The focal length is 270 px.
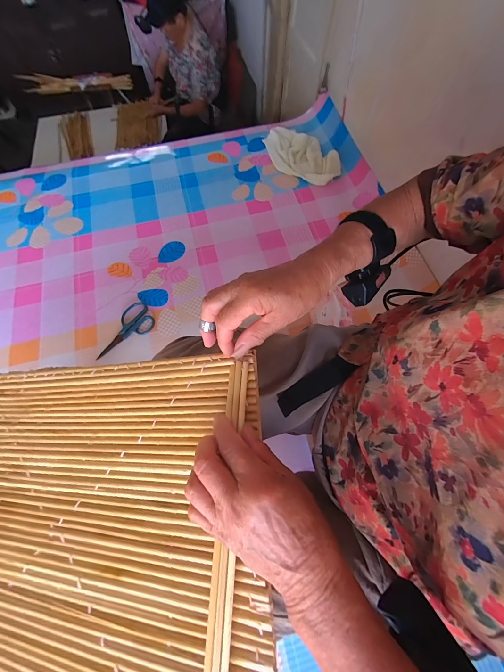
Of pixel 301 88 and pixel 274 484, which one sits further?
pixel 301 88

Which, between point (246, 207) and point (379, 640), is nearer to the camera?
point (379, 640)

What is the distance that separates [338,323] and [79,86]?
2157 mm

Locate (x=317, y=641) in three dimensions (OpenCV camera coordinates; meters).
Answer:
(0.044, 0.199, 0.204)

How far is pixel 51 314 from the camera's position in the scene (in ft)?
2.44

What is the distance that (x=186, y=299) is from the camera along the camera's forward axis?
2.499ft

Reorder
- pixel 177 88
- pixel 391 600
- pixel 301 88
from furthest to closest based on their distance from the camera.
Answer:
pixel 177 88 → pixel 301 88 → pixel 391 600

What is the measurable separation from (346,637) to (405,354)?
202 millimetres

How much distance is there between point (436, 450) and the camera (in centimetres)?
22.3

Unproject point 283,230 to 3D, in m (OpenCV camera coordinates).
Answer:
(0.096, -0.334, 0.805)

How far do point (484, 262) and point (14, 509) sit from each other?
1.795 ft

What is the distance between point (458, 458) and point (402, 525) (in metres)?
0.10

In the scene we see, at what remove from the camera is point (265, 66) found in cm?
125.4

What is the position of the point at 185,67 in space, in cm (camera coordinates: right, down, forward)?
(-33.9, -139.5, 126.3)

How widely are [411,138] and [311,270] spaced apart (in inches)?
22.16

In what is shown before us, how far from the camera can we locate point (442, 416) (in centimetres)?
21.9

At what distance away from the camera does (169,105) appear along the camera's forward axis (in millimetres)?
1415

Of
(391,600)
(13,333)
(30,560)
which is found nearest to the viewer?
(391,600)

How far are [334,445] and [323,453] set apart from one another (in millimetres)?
24

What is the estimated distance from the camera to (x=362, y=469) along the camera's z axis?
0.32m

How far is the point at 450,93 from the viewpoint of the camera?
45.5 cm

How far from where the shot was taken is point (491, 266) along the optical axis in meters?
0.21

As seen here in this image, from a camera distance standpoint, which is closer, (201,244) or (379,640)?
(379,640)
